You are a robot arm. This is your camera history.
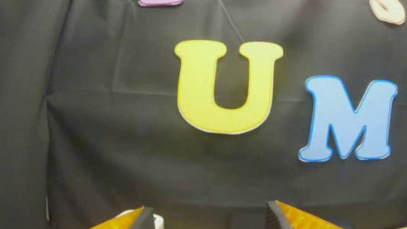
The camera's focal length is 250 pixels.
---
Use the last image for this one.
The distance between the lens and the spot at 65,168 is 83.6 cm.
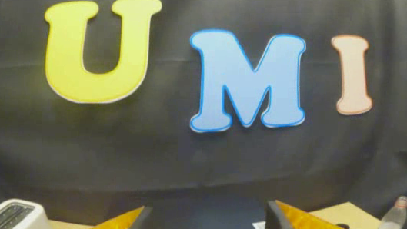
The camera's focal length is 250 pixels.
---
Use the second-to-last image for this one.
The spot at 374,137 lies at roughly 71.9 cm from the camera.
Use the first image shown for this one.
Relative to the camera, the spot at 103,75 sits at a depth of 83.7 cm.
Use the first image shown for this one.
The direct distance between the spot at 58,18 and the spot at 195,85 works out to 65.8 cm.
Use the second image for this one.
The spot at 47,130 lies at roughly 60.3 cm from the camera.
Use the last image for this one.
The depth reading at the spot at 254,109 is 71.5 cm.
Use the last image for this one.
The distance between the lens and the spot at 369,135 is 81.4 cm.
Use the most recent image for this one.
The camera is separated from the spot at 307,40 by 74.7 cm.
